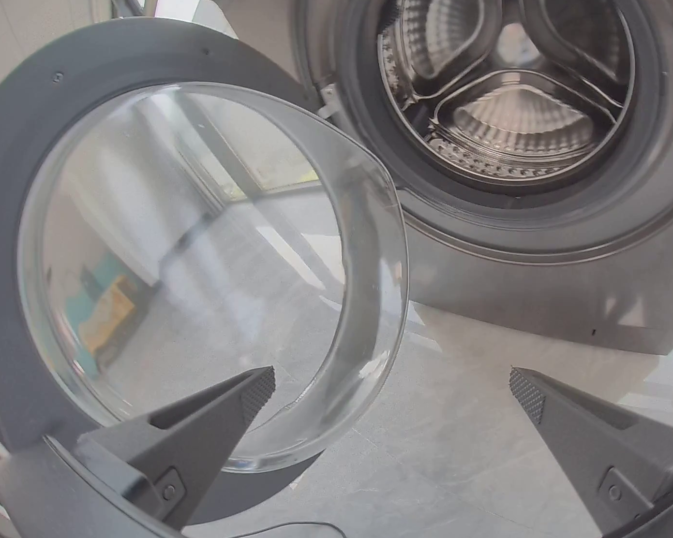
Prompt: How far is the drum near (x=512, y=65) from where the picture was taken (millimeters)? Just the number.
Response: 286

Prompt: The surface at (x=584, y=318) is how far from the camera (millimeters)? Just the number.
Response: 272

Prompt: Which is closest to the camera between the surface at (x=434, y=385) and the surface at (x=465, y=406)?
Response: surface at (x=465, y=406)

Prompt: I'm trying to tell which is farther from the camera, the surface at (x=439, y=29) or the surface at (x=336, y=67).
Response: surface at (x=439, y=29)

Prompt: Checking: how far is the surface at (x=571, y=356) from my camera right now (millimeters)? Just the number.
Response: 335

Prompt: What is the depth value of the surface at (x=489, y=398) (millimeters)? Just the number.
Response: 396

